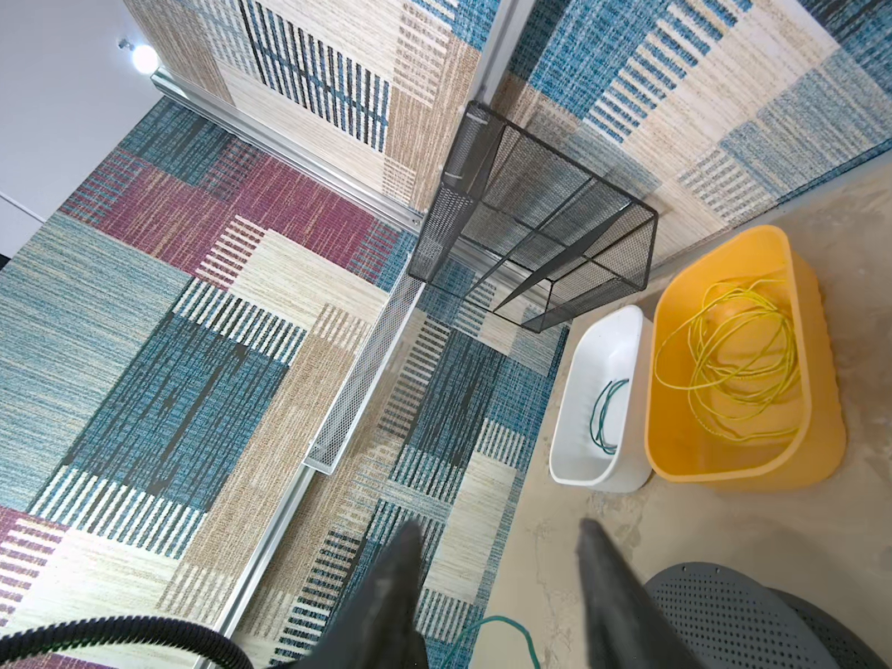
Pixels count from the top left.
Query: For the shortest reach from an image edge to the yellow bin seen at x=691, y=456, should the arm enter from the left or right edge?
Result: Right
Query: If the gripper pushed the dark grey perforated spool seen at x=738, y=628 sideways away from itself, which way would the dark grey perforated spool slide, left or right, from the camera's view?
Result: Right
